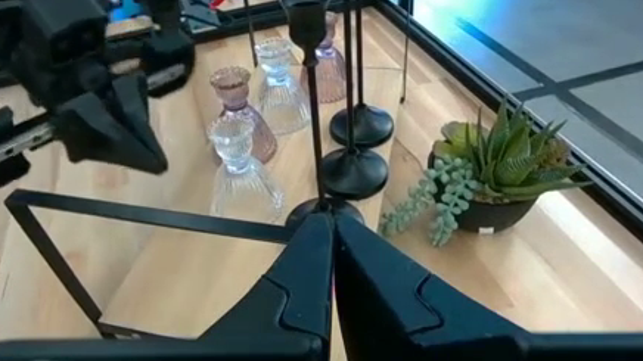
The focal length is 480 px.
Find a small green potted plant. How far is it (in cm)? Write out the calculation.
Pixel: (497, 167)
Opposite edges: (401, 202), (567, 145)
Span in the image = sqrt((567 - 401)^2 + (202 - 145)^2) = 176 px
True span ≈ 14.9 cm
Distance from the camera = focal length * true span / span in the image = 480 * 14.9 / 176 = 40.6 cm
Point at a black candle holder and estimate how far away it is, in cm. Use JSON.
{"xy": [304, 2], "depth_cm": 36.9}
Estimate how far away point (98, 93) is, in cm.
35.5
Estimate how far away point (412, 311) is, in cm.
6.5
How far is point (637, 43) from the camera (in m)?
2.28
